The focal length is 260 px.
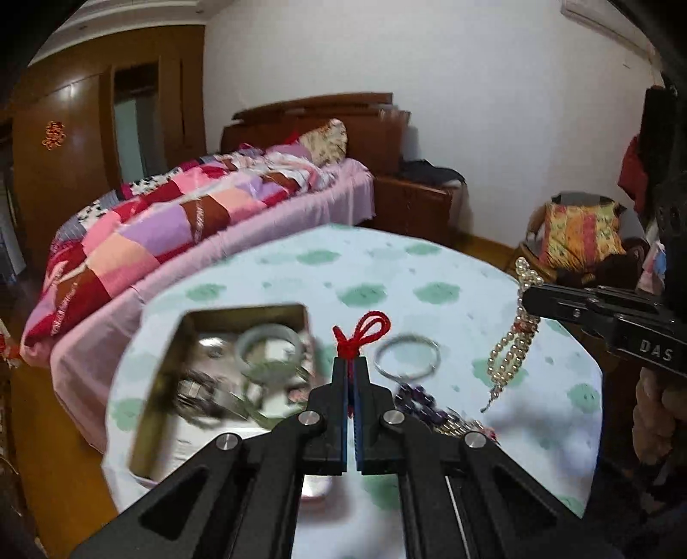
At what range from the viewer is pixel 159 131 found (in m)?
2.067

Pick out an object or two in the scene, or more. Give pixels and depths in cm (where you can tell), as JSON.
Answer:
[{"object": "red knotted cord", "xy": [361, 333]}, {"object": "pale green jade bangle", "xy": [269, 346]}, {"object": "open rectangular pink-sided metal tin", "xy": [161, 374], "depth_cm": 19.6}, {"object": "plain silver bangle", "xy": [408, 357]}]

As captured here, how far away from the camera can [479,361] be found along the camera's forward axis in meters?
0.264

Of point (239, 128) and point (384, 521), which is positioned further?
point (239, 128)

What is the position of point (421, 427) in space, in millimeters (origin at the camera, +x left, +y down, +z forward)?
(-23, 40, 72)

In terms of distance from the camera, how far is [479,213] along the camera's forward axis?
1.689m

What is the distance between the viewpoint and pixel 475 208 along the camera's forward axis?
1.683m

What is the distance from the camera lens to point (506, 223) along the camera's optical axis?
160.6cm

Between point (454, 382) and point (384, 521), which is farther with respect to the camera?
point (454, 382)

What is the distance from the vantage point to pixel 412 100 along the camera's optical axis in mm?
1469

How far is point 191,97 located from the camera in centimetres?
219.9

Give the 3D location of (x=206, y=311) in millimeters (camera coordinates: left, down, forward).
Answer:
(158, 17, 269)

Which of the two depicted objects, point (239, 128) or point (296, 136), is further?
point (239, 128)

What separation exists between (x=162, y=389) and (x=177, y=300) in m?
0.183

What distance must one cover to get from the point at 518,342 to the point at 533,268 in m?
0.954

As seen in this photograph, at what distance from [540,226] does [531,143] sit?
755mm

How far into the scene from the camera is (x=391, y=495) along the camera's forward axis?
6.25 inches

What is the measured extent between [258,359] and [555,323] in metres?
0.396
